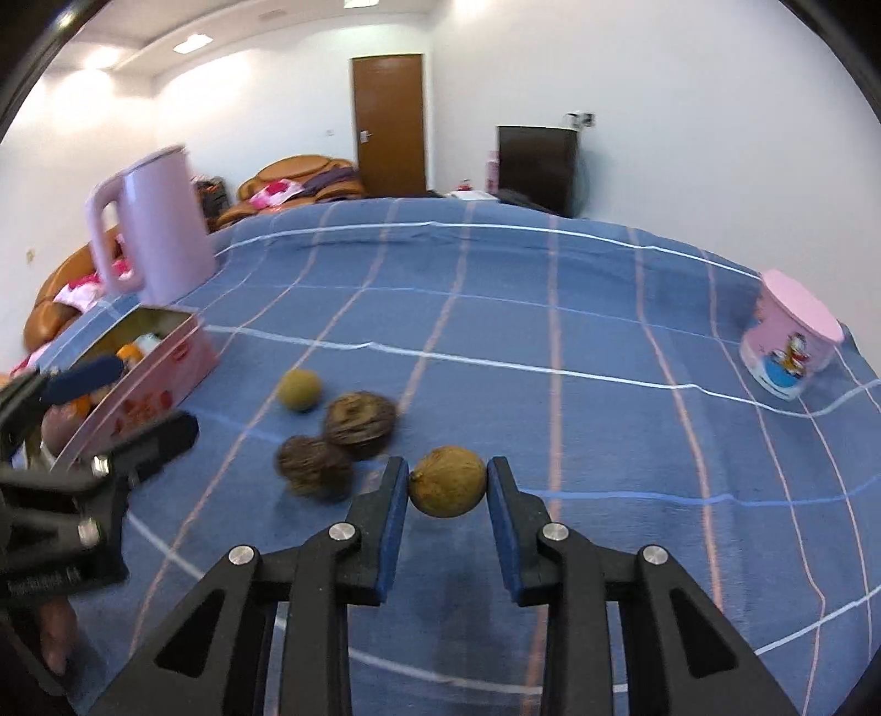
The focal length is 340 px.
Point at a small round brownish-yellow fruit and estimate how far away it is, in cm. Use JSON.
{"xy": [447, 481], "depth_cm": 11.2}
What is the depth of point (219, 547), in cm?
12.4
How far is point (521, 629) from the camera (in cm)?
10.3
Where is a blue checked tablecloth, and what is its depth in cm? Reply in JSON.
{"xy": [551, 309], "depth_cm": 28.0}
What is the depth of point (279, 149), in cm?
297.3
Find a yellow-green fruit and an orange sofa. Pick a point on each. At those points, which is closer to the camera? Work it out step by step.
Yellow-green fruit: pixel (299, 390), depth ~ 18.7 cm
Orange sofa: pixel (298, 171), depth ~ 290.9 cm
Comparison: 18.7 < 290.9
Closer: yellow-green fruit
